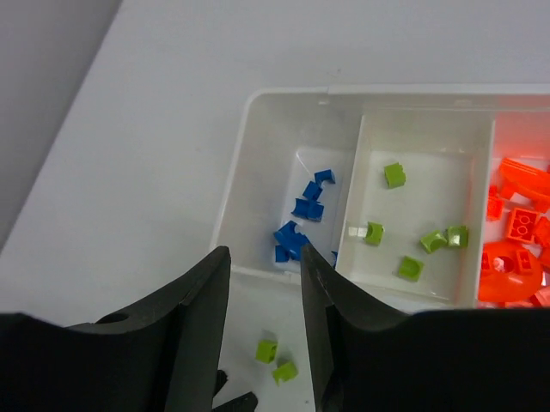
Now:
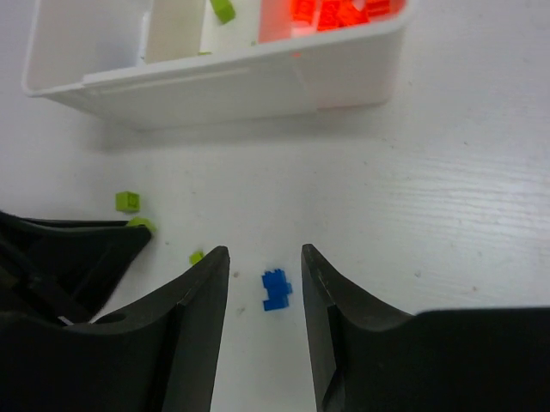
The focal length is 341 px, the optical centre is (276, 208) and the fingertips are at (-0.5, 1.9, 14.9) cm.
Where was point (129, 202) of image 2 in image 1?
[271, 355]
